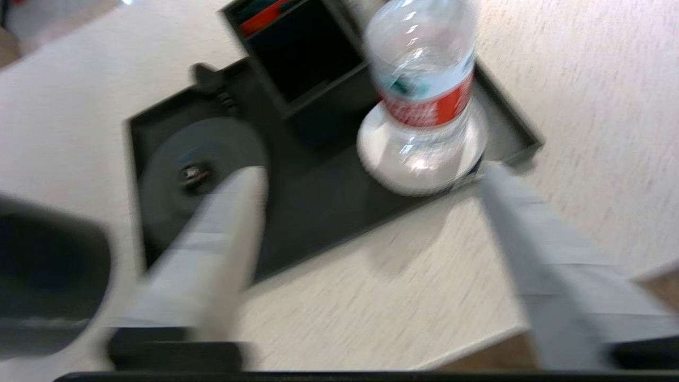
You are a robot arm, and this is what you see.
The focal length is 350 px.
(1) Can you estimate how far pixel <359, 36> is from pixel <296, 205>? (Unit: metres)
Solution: 0.157 m or so.
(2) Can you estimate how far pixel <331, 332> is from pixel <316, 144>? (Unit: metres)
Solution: 0.163 m or so.
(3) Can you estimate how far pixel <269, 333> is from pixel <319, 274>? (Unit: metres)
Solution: 0.064 m or so.
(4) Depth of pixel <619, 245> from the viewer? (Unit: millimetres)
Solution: The camera is 245 mm from pixel <619, 245>.
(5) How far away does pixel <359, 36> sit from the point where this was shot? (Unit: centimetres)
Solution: 29.0 cm, roughly.
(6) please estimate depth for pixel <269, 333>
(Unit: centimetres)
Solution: I'd estimate 28.4 cm.
